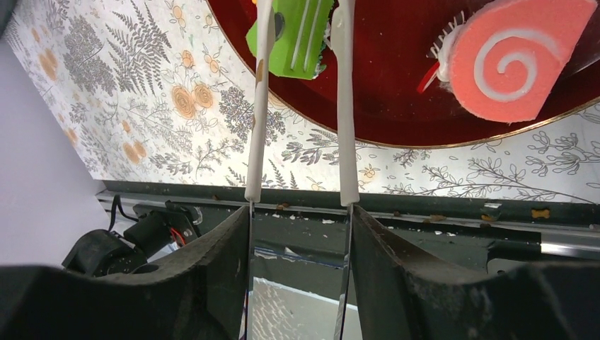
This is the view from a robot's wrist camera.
Query: Were the pink swirl roll dragged directly toward the gripper, would it drift left or right in this view?
Result: Left.
Query: Which direction, left or right, in the camera's frame, would you tell someone to slide the gripper so it sits level with the pink swirl roll side to side?
Result: Right.
